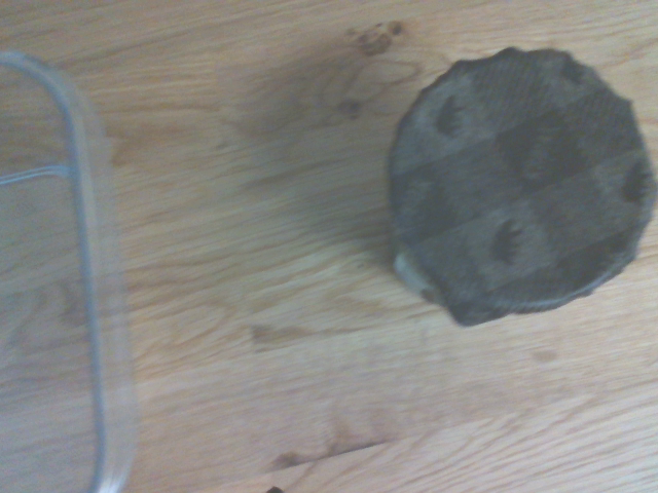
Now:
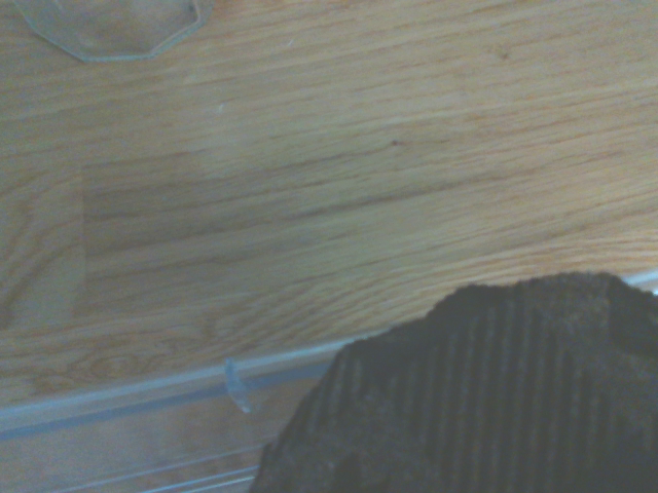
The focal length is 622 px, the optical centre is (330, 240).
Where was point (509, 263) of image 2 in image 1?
out of view
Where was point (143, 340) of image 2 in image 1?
out of view
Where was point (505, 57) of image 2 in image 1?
out of view
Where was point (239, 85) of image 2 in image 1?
out of view
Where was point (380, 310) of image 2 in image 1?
out of view
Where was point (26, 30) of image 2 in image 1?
out of view
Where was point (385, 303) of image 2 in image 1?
out of view
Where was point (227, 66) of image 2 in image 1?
out of view
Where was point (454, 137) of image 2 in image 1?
out of view
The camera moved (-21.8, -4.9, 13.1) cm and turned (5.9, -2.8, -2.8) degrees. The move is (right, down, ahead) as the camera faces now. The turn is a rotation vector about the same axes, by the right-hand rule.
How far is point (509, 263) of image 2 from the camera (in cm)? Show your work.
Same point in image 1: out of view, so can't triangulate
Depth ≈ 19.4 cm
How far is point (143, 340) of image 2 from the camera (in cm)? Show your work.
Same point in image 1: out of view, so can't triangulate
Depth ≈ 18.4 cm
